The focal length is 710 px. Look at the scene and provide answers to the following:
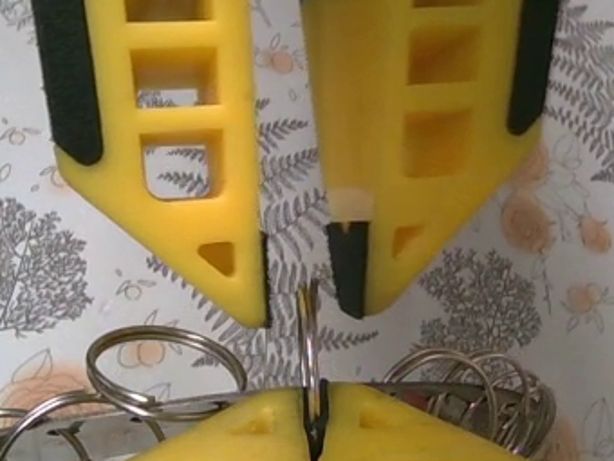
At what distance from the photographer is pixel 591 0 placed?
0.436m

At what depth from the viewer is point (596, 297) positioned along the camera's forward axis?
345mm

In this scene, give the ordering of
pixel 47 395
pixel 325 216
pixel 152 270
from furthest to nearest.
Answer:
1. pixel 325 216
2. pixel 152 270
3. pixel 47 395

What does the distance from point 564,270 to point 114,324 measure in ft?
0.693

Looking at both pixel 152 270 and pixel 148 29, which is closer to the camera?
pixel 148 29

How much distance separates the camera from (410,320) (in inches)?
12.26

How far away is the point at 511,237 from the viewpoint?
1.129 feet

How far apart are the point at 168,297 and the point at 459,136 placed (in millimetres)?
203

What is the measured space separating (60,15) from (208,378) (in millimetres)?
214

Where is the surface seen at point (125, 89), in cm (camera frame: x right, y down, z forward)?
(-2.2, -1.7, 8.5)

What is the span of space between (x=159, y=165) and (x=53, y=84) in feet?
0.741

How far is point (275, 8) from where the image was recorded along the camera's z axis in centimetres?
36.0

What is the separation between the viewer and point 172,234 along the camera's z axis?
9.4 centimetres

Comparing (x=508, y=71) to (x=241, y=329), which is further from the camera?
(x=241, y=329)

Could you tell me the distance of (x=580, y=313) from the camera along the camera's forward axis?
1.109 ft

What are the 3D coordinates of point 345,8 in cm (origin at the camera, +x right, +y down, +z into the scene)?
(0.6, -3.4, 10.6)

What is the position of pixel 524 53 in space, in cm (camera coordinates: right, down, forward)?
(3.0, -2.4, 9.5)

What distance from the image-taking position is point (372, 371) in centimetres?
29.8

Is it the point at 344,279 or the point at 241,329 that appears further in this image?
the point at 241,329

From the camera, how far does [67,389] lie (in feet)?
0.855

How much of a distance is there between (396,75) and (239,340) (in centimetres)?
20.7

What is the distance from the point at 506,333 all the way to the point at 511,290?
2.2 centimetres

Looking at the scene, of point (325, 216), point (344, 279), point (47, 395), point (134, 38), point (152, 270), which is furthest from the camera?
point (325, 216)
